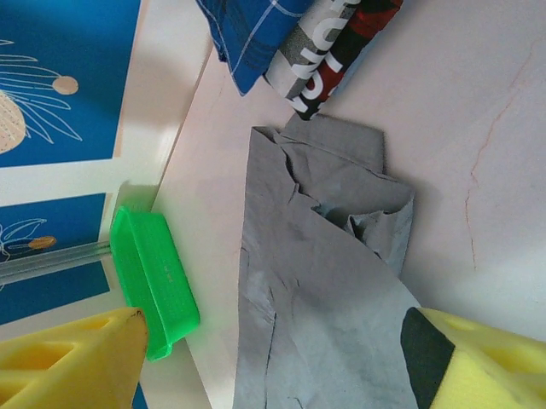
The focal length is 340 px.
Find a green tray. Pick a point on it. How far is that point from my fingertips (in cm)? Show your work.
Where the fingertips would meet: pixel (276, 324), depth ≈ 9.4 cm
Green tray: pixel (154, 285), depth ≈ 74.5 cm
Ahead = object depth − fingertip depth = 74.5 − 9.4 = 65.1 cm
Right of the fingertips ≈ -26.1 cm
Down from the fingertips ≈ 14.6 cm
Distance = √(ahead² + right² + down²) = √(65.1² + (-26.1)² + 14.6²) = 71.6 cm
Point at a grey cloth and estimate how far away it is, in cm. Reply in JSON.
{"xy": [325, 302], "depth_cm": 44.0}
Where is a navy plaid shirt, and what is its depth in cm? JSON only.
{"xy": [249, 29], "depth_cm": 29.7}
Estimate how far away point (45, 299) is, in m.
0.860
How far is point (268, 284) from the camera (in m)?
0.536
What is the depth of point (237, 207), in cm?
59.1
